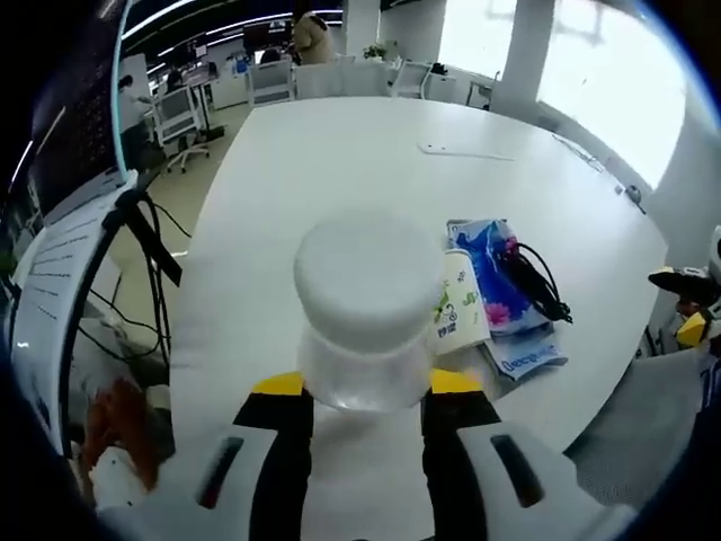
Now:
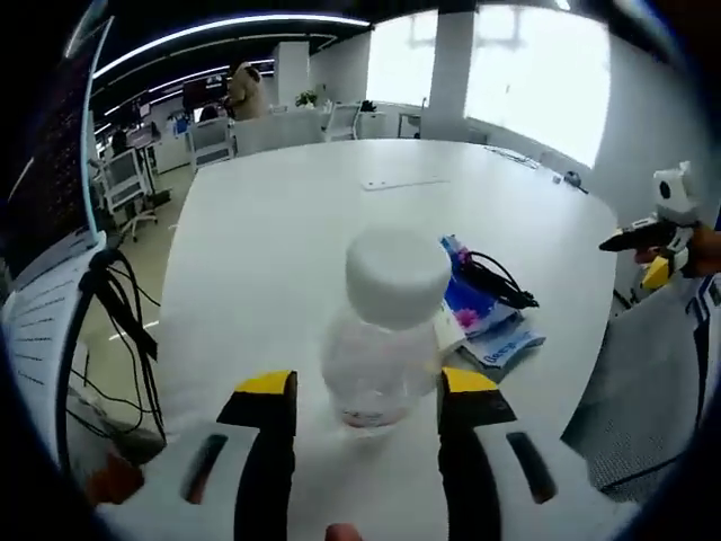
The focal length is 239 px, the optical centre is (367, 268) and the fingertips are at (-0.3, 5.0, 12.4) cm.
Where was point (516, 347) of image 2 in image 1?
[537, 362]
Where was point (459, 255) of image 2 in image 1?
[506, 243]
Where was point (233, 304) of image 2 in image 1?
[260, 249]
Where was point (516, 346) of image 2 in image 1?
[537, 360]
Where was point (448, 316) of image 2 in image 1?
[478, 309]
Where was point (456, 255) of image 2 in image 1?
[504, 242]
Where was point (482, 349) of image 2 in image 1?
[503, 353]
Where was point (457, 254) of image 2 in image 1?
[505, 241]
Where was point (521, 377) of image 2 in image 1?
[532, 392]
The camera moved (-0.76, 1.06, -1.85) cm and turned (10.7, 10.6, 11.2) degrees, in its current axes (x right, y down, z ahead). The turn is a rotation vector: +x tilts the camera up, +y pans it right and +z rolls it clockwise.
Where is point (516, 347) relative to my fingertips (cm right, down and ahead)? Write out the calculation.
Match in image 1: (537, 362)
Lens distortion: too large to triangulate
Depth ~ 20.7 cm
Right of the camera ~ 15.8 cm
Down from the camera ~ 8.4 cm
Offset = (right, down, depth) - fingertips = (15.8, 8.4, 20.7) - (-0.3, 5.0, 12.4) = (16.1, 3.4, 8.3) cm
Between the fingers? no
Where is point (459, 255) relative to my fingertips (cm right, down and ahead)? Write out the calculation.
Match in image 1: (506, 243)
Lens distortion: too large to triangulate
Depth ~ 30.4 cm
Right of the camera ~ 12.3 cm
Down from the camera ~ -1.8 cm
Offset = (right, down, depth) - fingertips = (12.3, -1.8, 30.4) - (-0.3, 5.0, 12.4) = (12.6, -6.8, 18.0) cm
Between the fingers? no
